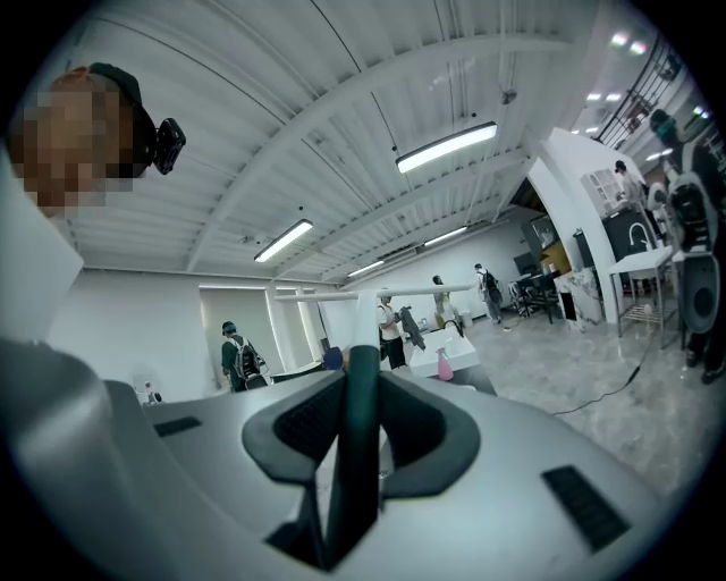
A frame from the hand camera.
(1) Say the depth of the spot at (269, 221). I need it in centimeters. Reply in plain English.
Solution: The distance from the camera to the spot at (269, 221) is 212.4 cm.
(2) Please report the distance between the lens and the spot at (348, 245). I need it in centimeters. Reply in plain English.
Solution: Measured from the camera, the spot at (348, 245) is 381.2 cm away.
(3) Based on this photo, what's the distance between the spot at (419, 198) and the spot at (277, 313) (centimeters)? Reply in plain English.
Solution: From the spot at (419, 198) to the spot at (277, 313) it is 380.7 cm.
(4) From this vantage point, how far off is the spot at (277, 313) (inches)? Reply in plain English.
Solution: The depth of the spot at (277, 313) is 148.8 in.
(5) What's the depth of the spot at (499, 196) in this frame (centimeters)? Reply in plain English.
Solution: The camera is separated from the spot at (499, 196) by 310.9 cm.
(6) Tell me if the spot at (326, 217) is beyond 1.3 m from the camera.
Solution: Yes
